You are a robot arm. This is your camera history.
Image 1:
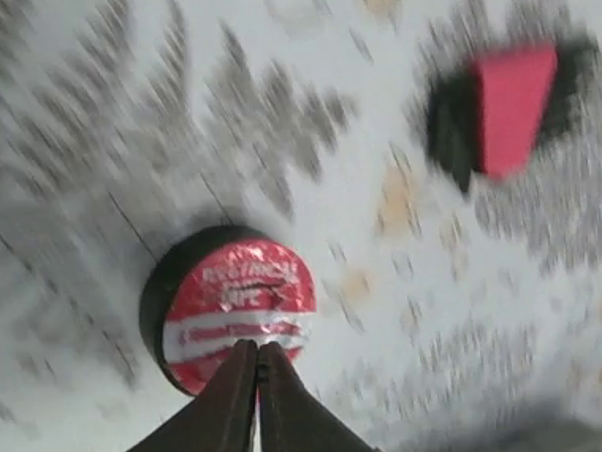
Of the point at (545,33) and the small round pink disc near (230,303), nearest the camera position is the small round pink disc near (230,303).
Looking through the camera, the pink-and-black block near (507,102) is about 17.4 cm away.
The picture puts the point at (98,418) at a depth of 14.6 cm.
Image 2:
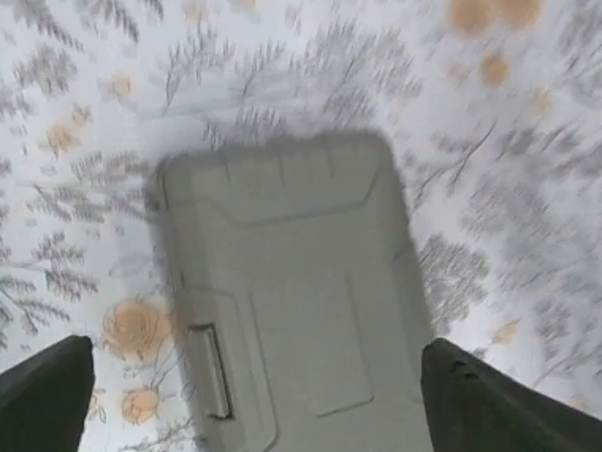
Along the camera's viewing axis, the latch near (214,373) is 26.9 cm out.
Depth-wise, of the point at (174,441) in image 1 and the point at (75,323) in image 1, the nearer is the point at (174,441) in image 1.
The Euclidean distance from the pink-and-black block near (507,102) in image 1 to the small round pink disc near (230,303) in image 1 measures 9.5 cm.
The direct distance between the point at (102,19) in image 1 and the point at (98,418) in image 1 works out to 9.1 cm.
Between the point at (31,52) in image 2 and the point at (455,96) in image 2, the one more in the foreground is the point at (31,52) in image 2.
